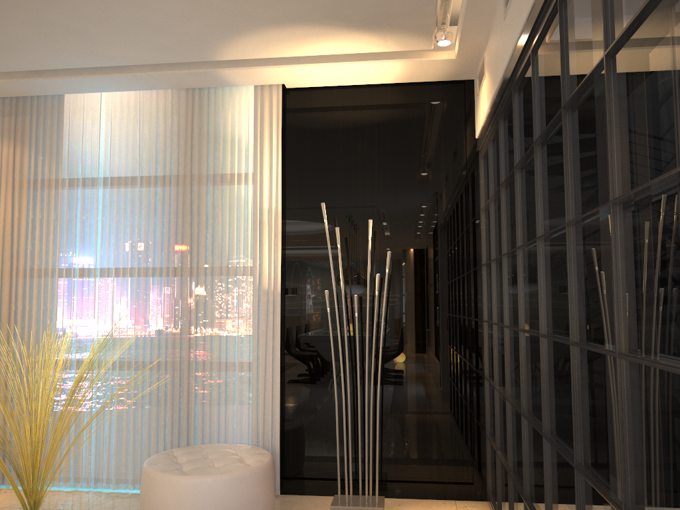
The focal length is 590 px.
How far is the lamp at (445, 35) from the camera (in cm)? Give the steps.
Edges: (444, 24), (444, 47)
Real size ~ 12.9 cm
Apparent size = 47 - 24 = 23 px
Distance = focal length * real size / apparent size = 590 * 12.9 / 23 = 330.9 cm
